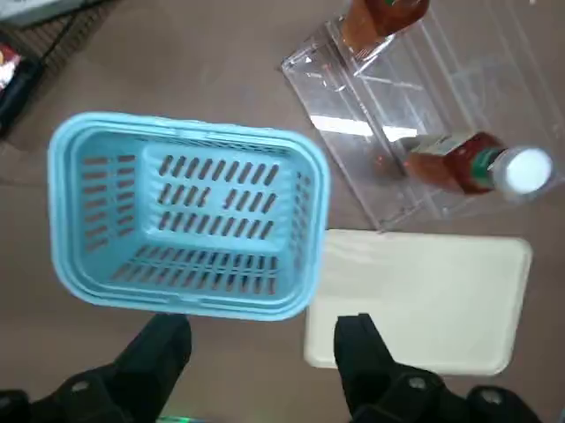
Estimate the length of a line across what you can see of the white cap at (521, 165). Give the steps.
Physical size ~ 4.0 cm
Edge pixels: (521, 147), (521, 194)
Apparent size = 194 - 147 = 47 px
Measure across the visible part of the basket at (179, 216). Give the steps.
Physical size ~ 31.9 cm
Edge pixels: (49, 203), (323, 230)
Apparent size = sqrt((323 - 49)**2 + (230 - 203)**2) = 275 px
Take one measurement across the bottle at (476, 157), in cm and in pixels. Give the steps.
Physical size ~ 6.7 cm
Edge pixels: (475, 194), (477, 132)
Apparent size = sqrt((477 - 475)**2 + (194 - 132)**2) = 62 px
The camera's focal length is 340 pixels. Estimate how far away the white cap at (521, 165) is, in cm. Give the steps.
Depth = focal length * physical size / apparent size = 340 * 4.0 / 47 = 28.9 cm
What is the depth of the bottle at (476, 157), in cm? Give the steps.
Depth = focal length * physical size / apparent size = 340 * 6.7 / 62 = 36.7 cm
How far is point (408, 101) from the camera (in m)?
0.542
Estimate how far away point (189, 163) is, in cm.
56.0
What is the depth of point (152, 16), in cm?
51.7
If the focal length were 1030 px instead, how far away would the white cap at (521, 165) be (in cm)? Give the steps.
Depth = focal length * physical size / apparent size = 1030 * 4.0 / 47 = 87.7 cm
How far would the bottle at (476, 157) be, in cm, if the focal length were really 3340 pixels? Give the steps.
Depth = focal length * physical size / apparent size = 3340 * 6.7 / 62 = 360.9 cm
